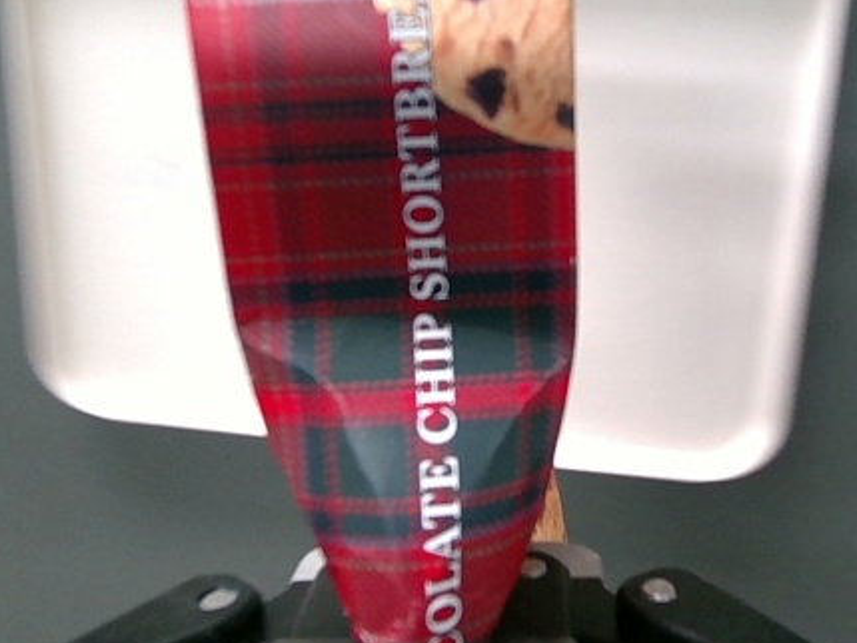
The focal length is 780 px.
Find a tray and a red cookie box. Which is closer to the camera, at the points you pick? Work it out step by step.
Tray: at (706, 162), depth ~ 34.0 cm
Red cookie box: at (406, 260), depth ~ 8.3 cm
Comparison: 8.3 < 34.0
Answer: red cookie box
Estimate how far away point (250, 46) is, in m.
0.079
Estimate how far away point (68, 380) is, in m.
0.398
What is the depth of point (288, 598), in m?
0.114
